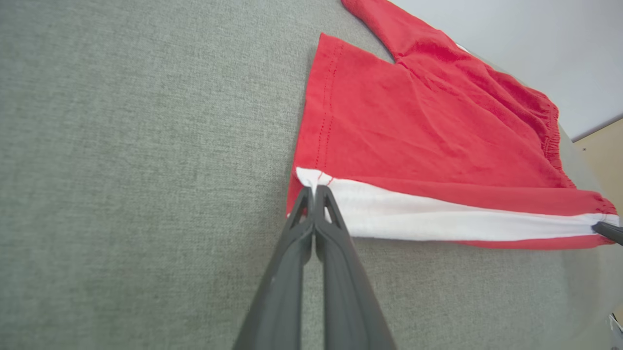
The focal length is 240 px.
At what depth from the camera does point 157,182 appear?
0.098 meters

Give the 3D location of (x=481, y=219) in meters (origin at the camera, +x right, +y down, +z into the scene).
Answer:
(0.114, 0.034, 0.156)

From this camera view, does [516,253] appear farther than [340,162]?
Yes

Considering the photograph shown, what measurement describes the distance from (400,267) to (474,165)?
0.388 ft

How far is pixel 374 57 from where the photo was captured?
18.9cm

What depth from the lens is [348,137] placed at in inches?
5.89

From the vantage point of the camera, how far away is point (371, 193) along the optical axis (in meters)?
0.135

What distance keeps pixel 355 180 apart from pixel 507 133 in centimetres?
19.6

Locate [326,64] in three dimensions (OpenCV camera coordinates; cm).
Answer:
(1.3, -7.5, 17.0)

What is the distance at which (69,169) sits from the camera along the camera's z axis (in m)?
0.088

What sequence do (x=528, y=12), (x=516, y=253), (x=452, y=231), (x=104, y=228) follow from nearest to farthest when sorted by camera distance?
(x=104, y=228), (x=452, y=231), (x=516, y=253), (x=528, y=12)

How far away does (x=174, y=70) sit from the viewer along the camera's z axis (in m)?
0.121

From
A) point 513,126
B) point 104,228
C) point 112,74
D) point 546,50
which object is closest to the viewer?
point 104,228

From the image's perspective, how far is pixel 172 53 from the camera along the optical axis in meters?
0.125

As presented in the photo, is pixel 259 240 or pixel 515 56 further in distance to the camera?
pixel 515 56

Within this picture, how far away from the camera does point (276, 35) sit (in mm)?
165

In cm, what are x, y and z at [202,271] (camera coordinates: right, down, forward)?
(-4.3, 4.1, 9.5)

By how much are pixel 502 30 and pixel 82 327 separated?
2.778 feet

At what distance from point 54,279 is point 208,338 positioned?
0.186 feet

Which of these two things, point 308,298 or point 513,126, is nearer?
point 308,298

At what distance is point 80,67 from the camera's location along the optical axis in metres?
0.103

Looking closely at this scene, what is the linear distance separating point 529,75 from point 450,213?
2.884ft

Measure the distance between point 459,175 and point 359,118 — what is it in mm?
91
